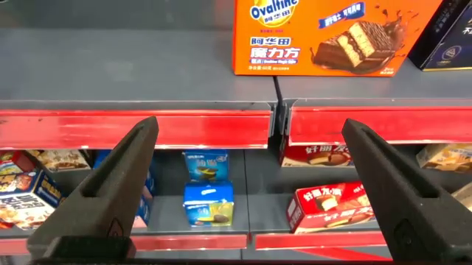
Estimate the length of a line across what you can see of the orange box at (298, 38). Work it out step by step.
Actual size ≈ 17.8 cm
Opposite edges: (234, 38), (417, 38)
Size in pixels = 417 - 234 = 183 px
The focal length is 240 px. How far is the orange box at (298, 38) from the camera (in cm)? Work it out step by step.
Distance from the camera = focal length · actual size / size in pixels = 240 · 17.8 / 183 = 23.3 cm
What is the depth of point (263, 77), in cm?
26.6
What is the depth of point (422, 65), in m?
0.275
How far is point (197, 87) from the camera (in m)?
0.252
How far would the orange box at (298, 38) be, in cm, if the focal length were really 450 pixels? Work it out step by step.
Distance from the camera = focal length · actual size / size in pixels = 450 · 17.8 / 183 = 43.8 cm
